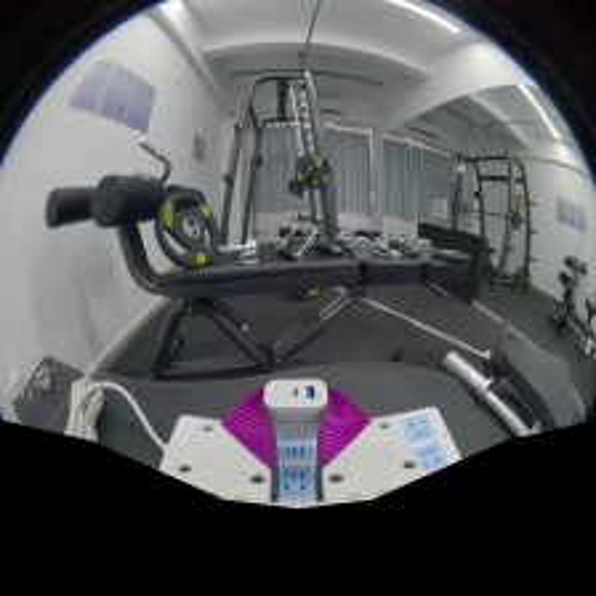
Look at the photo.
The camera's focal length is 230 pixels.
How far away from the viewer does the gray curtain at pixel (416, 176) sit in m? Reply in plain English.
Its depth is about 4.083 m.
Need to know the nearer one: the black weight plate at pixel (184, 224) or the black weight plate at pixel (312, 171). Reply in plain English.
It's the black weight plate at pixel (184, 224).
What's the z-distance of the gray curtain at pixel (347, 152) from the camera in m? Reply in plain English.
Roughly 3.851 m.
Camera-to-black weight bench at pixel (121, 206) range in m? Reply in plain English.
It's about 0.393 m away.
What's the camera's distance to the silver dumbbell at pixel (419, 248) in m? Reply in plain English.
Somewhere near 0.717 m.
